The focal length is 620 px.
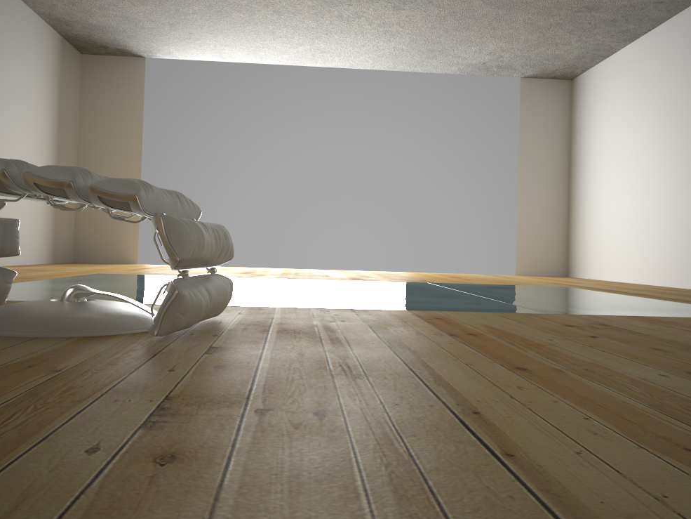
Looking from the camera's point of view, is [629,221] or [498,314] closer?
[498,314]

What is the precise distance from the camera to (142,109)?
7.31 metres

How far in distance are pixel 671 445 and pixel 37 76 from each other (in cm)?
665

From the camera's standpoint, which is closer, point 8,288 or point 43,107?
point 8,288

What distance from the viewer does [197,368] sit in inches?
46.0

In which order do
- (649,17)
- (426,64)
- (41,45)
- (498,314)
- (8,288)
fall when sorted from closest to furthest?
(8,288) → (498,314) → (649,17) → (41,45) → (426,64)

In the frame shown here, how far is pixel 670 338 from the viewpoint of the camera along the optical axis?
72.3 inches

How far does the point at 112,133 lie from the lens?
729 cm

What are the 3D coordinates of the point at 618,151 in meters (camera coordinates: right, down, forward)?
(2.88, -1.14, 6.51)

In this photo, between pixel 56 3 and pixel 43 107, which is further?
pixel 43 107

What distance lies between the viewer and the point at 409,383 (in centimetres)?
109

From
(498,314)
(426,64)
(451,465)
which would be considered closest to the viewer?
(451,465)

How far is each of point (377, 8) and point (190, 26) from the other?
1.95m

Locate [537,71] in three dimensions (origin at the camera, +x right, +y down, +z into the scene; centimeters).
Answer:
(231, -225, 738)

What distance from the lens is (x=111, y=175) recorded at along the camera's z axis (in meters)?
7.30

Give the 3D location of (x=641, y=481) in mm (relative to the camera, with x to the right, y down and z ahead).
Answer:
(304, 228, 647)

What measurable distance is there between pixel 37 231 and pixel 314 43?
345cm

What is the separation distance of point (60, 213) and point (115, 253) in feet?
2.56

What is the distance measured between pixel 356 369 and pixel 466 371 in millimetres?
217

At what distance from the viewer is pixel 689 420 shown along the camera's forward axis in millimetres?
900

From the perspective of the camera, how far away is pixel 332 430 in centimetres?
79

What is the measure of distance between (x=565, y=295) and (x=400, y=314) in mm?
1913

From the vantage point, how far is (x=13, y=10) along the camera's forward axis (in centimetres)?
553
